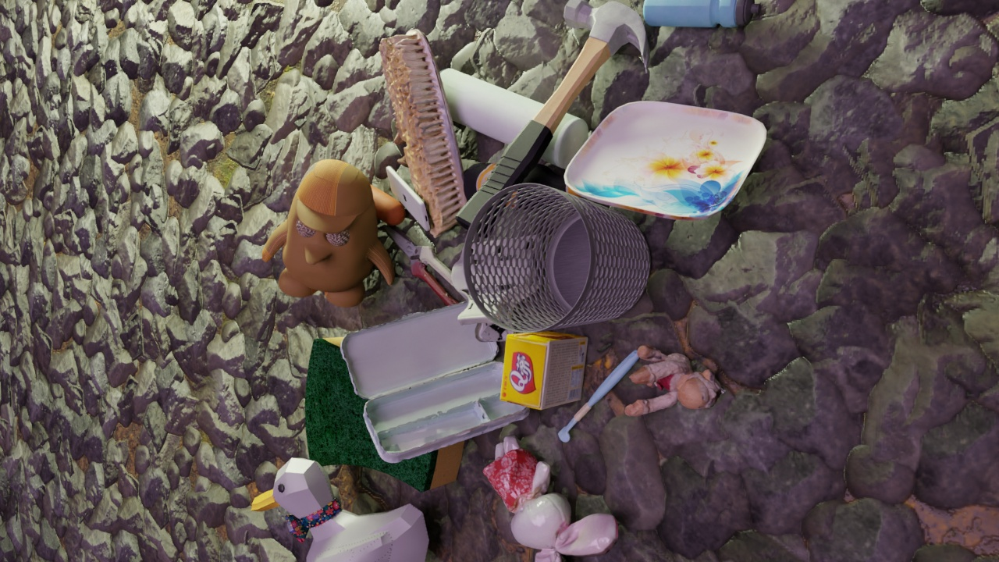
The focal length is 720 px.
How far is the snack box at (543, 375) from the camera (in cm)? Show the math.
Edge pixels: (503, 369), (584, 369)
Real size across the view ≈ 10.0 cm
Size in pixels = 584 − 503 = 81 px
Distance from the camera = focal length × real size ÷ size in pixels = 720 × 10.0 ÷ 81 = 88.9 cm
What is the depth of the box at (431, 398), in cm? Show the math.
Edge pixels: (353, 386), (498, 336)
Real size across the view ≈ 19.8 cm
Size in pixels = √((498 − 353)² + (386 − 336)²) = 153 px
Distance from the camera = focal length × real size ÷ size in pixels = 720 × 19.8 ÷ 153 = 93.2 cm
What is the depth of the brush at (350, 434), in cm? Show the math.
Edge pixels: (310, 356), (456, 479)
Real size across the view ≈ 27.8 cm
Size in pixels = √((456 − 310)² + (479 − 356)²) = 191 px
Distance from the camera = focal length × real size ÷ size in pixels = 720 × 27.8 ÷ 191 = 104.8 cm
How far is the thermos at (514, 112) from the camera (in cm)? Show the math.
Edge pixels: (440, 76), (589, 134)
Real size across the view ≈ 21.1 cm
Size in pixels = √((589 − 440)² + (134 − 76)²) = 160 px
Distance from the camera = focal length × real size ÷ size in pixels = 720 × 21.1 ÷ 160 = 95.0 cm
